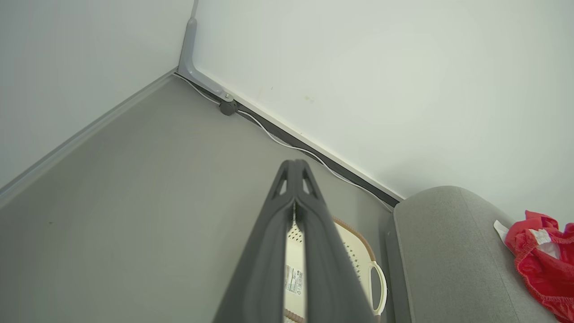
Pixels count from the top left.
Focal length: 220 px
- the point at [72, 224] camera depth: 361mm
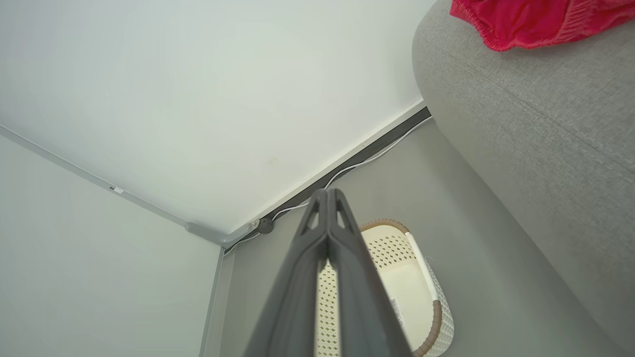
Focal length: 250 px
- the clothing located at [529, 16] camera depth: 199mm
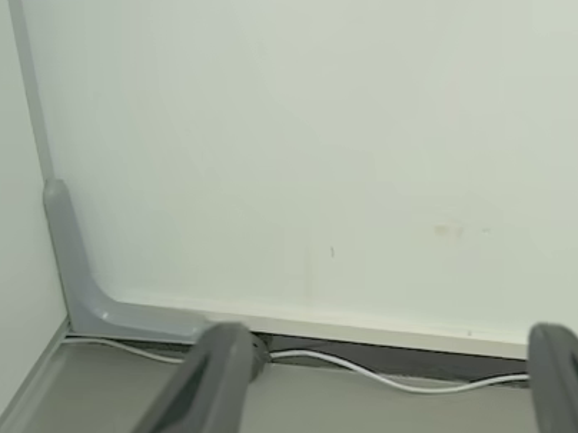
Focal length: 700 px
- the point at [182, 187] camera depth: 707mm
